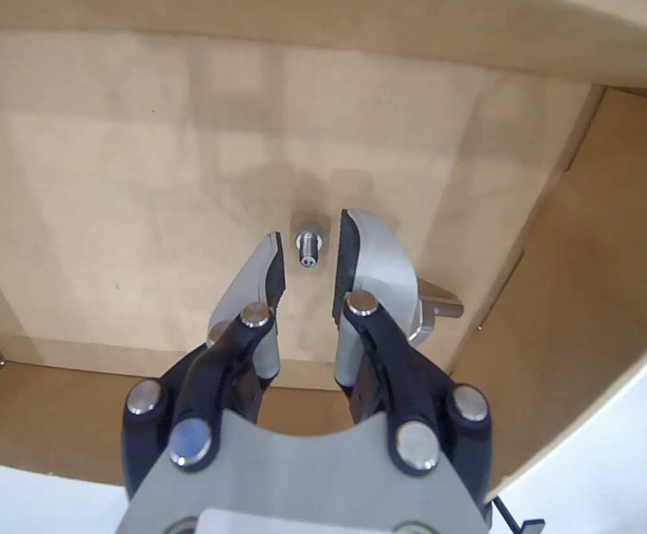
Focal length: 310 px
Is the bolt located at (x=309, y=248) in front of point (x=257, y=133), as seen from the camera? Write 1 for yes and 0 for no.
0

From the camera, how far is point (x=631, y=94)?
approx. 9.9cm

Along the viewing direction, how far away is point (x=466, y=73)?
approx. 10.1cm

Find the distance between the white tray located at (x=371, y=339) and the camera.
can't see any white tray

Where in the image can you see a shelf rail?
can't see any shelf rail

